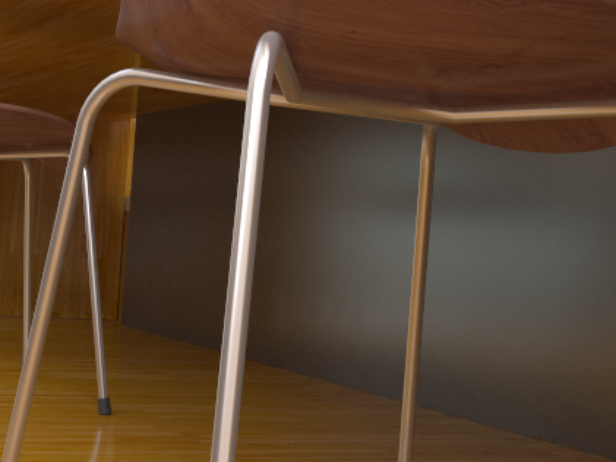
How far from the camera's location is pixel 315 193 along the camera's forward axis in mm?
2485

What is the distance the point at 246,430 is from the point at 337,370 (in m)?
0.67

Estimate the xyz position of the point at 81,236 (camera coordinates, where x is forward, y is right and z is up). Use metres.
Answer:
(3.52, -0.62, -0.01)

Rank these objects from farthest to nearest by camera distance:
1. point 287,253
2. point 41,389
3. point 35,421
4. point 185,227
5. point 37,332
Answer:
point 185,227 > point 287,253 > point 41,389 > point 35,421 > point 37,332

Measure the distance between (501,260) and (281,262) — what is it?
747 millimetres

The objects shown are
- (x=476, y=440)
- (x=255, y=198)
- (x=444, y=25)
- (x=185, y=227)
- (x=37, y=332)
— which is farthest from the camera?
(x=185, y=227)

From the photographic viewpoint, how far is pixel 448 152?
2080 millimetres

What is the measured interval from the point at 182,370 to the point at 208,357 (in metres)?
0.30

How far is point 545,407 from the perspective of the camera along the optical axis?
181cm

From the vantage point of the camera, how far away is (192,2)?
0.78 m

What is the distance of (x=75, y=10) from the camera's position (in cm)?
185

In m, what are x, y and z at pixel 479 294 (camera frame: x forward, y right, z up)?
(1.97, 0.26, -0.10)

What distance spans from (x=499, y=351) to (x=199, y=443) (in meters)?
0.55

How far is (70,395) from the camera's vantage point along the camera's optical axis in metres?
1.92

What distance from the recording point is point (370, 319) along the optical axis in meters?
2.26

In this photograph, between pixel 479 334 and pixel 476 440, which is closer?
pixel 476 440

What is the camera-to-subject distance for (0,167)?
3.42 meters

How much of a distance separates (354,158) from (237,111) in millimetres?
558

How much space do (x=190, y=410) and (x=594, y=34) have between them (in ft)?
4.00

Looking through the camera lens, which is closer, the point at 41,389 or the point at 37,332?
the point at 37,332

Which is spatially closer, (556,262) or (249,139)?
(249,139)

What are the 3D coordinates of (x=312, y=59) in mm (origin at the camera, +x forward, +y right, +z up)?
(770, 3, 102)

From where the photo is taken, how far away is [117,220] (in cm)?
357
